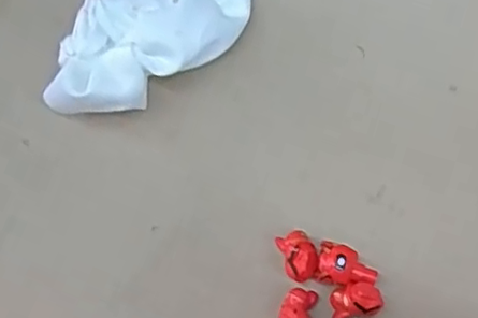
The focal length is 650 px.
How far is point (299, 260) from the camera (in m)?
0.261
